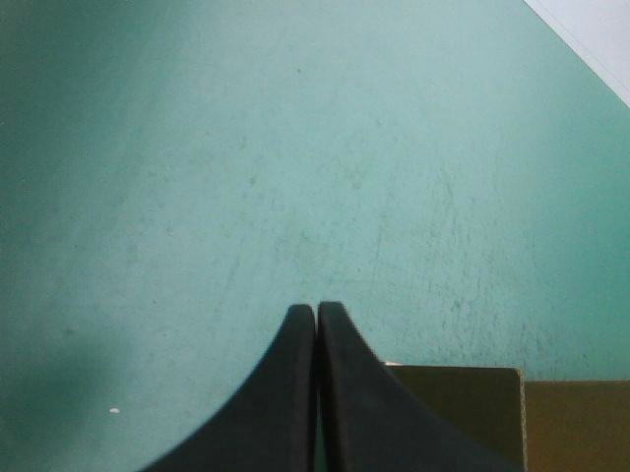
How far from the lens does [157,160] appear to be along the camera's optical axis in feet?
0.787

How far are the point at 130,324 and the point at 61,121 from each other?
0.316 feet

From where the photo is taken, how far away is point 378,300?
295mm

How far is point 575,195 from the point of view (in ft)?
1.486

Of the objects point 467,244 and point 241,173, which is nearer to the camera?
point 241,173

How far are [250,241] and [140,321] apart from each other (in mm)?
67

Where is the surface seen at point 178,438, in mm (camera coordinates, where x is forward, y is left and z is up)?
(215, 58, -99)

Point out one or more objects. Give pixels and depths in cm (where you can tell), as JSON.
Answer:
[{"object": "cover", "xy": [246, 147], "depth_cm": 26.9}, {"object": "box", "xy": [463, 412]}]

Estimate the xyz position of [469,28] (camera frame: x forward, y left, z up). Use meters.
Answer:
(0.422, -0.136, 0.158)

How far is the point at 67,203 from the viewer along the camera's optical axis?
213 millimetres

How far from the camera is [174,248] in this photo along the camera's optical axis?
234 millimetres

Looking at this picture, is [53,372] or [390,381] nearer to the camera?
[390,381]

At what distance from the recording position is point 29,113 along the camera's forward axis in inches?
8.42

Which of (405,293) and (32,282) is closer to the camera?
(32,282)

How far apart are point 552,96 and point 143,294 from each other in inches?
16.79

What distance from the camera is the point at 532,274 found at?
38.7 centimetres

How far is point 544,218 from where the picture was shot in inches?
16.37

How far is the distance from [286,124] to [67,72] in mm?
117
